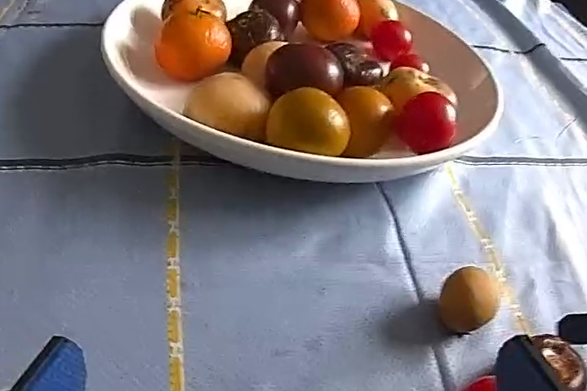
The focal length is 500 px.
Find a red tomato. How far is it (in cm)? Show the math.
Location: (426, 119)
Endpoints: (424, 92), (427, 152)
Span in the image = √((427 − 424)² + (152 − 92)²) = 60 px
True span ≈ 3.0 cm
Distance from the camera = focal length × true span / span in the image = 500 × 3.0 / 60 = 25.0 cm
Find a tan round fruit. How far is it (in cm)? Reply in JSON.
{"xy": [471, 296], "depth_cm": 19.5}
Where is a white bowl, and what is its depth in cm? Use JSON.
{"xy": [131, 27], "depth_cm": 30.2}
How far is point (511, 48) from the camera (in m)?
0.453
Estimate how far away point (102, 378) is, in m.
0.167
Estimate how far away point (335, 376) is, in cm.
18.4
